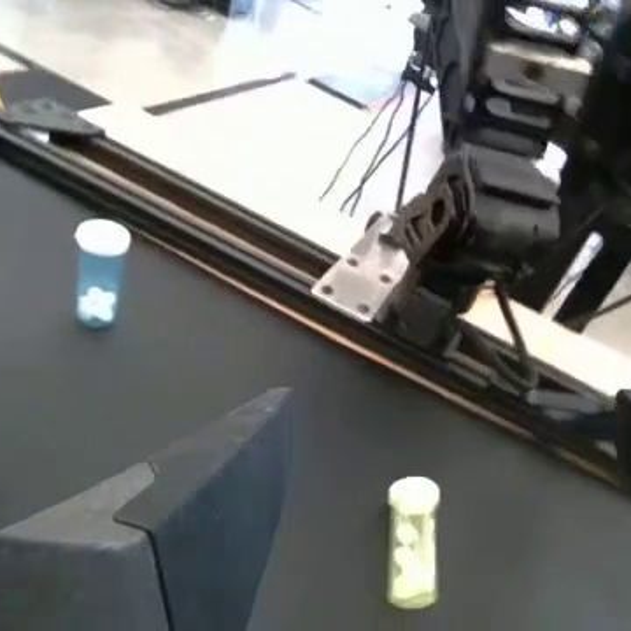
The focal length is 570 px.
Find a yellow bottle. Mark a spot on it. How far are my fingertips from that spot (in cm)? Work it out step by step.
Where the fingertips would meet: at (450, 420), depth ≈ 11.0 cm
Yellow bottle: at (414, 491), depth ≈ 30.9 cm
Ahead = object depth - fingertip depth = 30.9 - 11.0 = 19.9 cm
Right of the fingertips ≈ -0.1 cm
Down from the fingertips ≈ 7.4 cm
Straight-line distance = sqrt(ahead^2 + right^2 + down^2) = sqrt(19.9^2 + (-0.1)^2 + 7.4^2) = 21.2 cm
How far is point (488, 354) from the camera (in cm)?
44.2
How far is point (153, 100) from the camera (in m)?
2.58
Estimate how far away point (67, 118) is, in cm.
48.1
